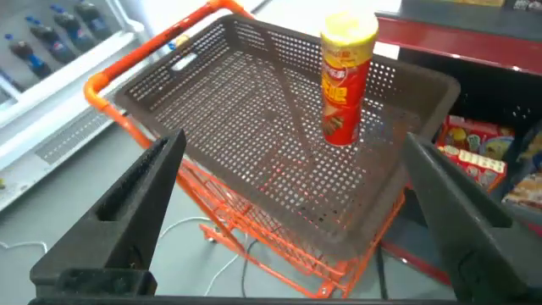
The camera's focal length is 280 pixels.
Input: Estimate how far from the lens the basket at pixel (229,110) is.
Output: 56.5 centimetres
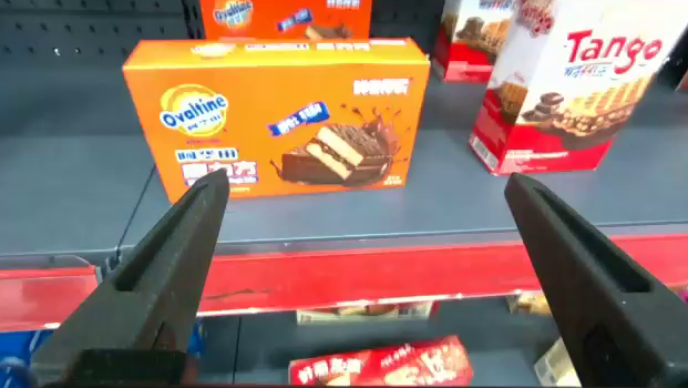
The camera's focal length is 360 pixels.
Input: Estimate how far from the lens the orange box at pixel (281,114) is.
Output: 24.2 centimetres
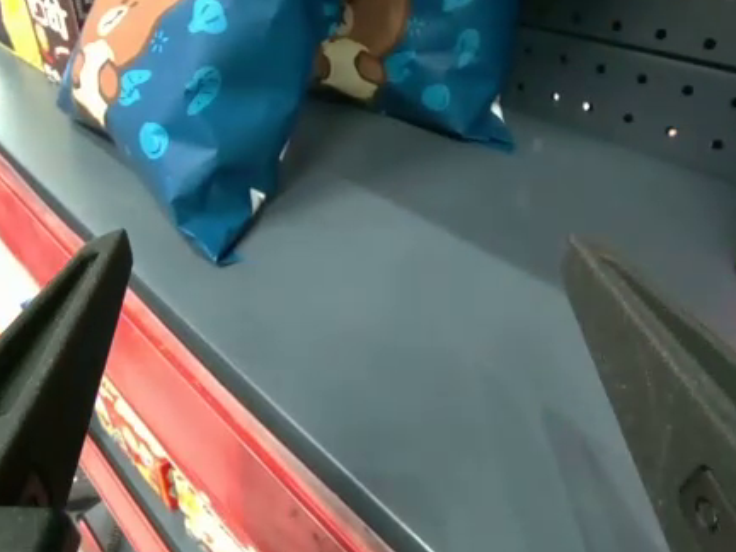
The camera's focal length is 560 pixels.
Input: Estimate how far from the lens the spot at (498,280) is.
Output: 24.5 centimetres
